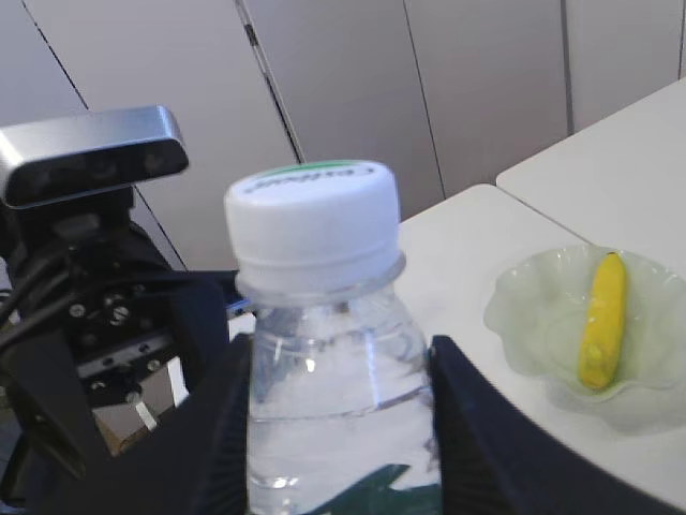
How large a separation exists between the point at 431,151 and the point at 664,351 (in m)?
0.995

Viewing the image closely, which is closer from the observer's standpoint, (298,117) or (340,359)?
(340,359)

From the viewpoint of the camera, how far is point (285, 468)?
94mm

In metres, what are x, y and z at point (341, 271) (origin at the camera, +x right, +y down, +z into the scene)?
(-0.001, 0.006, 0.087)

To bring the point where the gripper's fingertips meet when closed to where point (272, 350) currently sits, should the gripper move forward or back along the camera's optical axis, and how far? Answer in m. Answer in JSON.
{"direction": "back", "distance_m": 0.023}

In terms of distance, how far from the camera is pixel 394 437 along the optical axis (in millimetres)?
90

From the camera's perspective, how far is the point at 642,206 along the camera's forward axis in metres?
0.778

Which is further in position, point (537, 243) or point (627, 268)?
point (537, 243)

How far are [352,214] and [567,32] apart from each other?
1644 mm

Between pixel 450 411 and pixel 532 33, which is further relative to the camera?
pixel 532 33

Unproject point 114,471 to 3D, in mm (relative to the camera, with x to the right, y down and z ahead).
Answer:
(-31, 31, 70)

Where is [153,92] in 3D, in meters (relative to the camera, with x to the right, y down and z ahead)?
(-0.394, -0.298, 1.090)

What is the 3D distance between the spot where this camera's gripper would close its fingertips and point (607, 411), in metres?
0.531

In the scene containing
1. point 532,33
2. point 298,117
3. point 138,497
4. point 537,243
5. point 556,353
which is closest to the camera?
point 138,497

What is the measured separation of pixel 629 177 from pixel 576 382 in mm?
433

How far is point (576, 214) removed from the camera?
31.85 inches

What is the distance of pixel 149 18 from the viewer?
1.024m

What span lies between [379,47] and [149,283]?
1159 millimetres

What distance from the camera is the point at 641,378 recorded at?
0.564 m

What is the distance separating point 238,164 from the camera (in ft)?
4.125

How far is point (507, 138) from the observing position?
158.8 cm

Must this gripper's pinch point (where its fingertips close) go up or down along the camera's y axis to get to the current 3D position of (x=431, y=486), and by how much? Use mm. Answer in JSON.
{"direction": "down", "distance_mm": 18}

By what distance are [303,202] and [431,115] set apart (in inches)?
55.63

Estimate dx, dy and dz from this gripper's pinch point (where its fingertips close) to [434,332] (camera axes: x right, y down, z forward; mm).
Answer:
(121, 101, 584)

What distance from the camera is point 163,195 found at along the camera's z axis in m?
1.241

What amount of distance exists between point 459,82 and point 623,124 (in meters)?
0.551

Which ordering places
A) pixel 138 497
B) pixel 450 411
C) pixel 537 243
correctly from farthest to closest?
pixel 537 243 → pixel 450 411 → pixel 138 497
